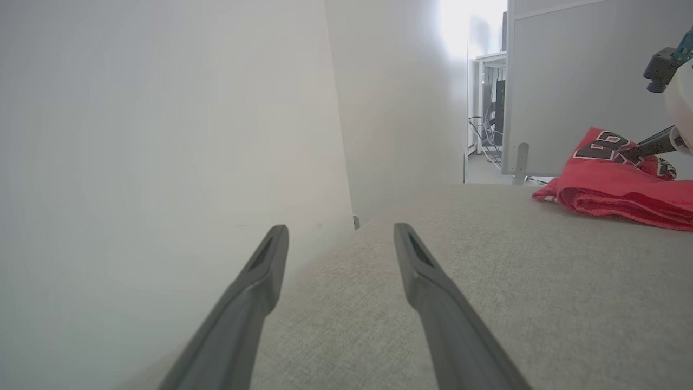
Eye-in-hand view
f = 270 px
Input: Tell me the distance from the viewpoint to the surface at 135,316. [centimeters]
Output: It's 27.5 cm away.
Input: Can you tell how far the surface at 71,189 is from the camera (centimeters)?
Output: 23.1 cm from the camera.
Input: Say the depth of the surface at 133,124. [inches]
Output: Approximately 10.2 in.
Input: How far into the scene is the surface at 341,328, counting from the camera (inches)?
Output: Approximately 7.2 in.
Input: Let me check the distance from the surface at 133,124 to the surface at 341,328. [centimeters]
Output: Estimated: 27.5 cm.
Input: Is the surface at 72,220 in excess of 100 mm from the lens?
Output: Yes
